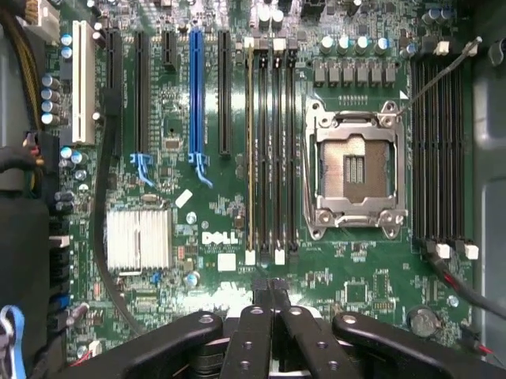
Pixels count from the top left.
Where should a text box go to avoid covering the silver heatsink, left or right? Right.
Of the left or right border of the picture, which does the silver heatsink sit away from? Right.
